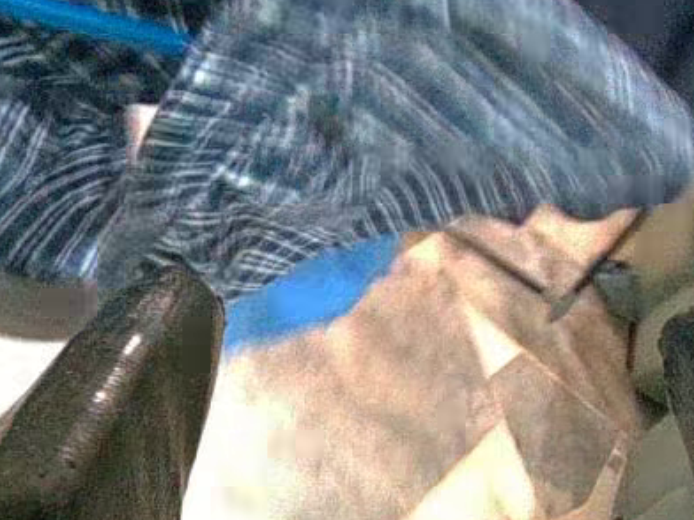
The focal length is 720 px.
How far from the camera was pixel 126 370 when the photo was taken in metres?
0.073

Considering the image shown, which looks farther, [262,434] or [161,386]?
[262,434]

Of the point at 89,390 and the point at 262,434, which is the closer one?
the point at 89,390

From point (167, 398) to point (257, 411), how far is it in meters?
0.857

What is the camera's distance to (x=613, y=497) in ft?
3.433

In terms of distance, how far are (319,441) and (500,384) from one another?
12.82 inches

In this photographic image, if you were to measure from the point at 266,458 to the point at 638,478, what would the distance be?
0.508 m

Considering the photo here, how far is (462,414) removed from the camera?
1045mm

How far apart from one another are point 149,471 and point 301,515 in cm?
83.5

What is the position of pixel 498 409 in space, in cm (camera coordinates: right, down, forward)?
(23.1, 22.9, 107.7)

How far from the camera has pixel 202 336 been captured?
9.5 cm

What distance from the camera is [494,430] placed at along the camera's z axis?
1053 mm

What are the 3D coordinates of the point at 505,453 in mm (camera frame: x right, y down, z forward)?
(233, 285, 1037)

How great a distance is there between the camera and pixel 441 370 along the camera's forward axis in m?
1.079

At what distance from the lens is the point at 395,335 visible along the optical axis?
108.0cm

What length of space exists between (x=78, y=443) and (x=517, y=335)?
1.162 m

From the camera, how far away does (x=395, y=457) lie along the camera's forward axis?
0.958 meters

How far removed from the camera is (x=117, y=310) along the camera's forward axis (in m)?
0.083

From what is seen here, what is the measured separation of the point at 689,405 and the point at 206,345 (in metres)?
0.066

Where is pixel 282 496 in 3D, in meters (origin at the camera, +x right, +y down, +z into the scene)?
(-0.077, 0.286, 0.863)

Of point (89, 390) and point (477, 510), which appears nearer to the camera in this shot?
point (89, 390)
